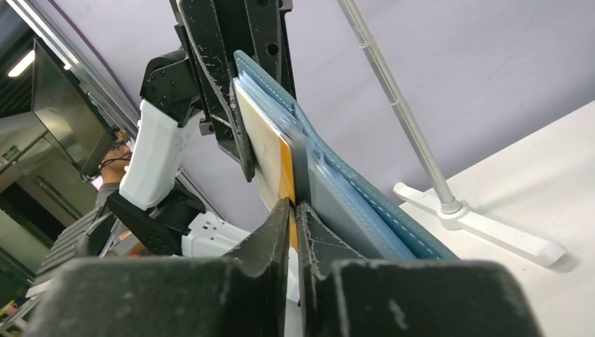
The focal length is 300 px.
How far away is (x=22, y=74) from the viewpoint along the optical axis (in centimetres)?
334.8

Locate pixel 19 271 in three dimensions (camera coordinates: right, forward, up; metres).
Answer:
(-3.770, 4.103, -1.387)

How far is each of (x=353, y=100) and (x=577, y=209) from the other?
1.365ft

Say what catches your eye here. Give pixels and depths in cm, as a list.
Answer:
- holder (354, 193): 11.3 cm
- card (269, 160): 14.4 cm

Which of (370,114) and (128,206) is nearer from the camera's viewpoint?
(128,206)

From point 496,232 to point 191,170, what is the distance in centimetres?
63.9

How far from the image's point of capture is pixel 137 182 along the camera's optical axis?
410 millimetres

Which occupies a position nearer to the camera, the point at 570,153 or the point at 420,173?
the point at 570,153

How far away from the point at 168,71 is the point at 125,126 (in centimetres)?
45.9

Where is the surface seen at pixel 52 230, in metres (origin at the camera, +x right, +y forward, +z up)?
(-3.569, 4.399, -0.895)

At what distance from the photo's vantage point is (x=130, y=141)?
2.252ft

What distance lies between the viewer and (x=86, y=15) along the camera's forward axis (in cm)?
62.3

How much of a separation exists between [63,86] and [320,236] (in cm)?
64.8

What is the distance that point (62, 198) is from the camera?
4.42 metres

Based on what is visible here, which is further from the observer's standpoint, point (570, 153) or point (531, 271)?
point (570, 153)

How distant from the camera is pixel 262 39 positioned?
0.633ft

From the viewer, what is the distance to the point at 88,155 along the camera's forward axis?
669 mm

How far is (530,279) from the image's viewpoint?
1.310 feet
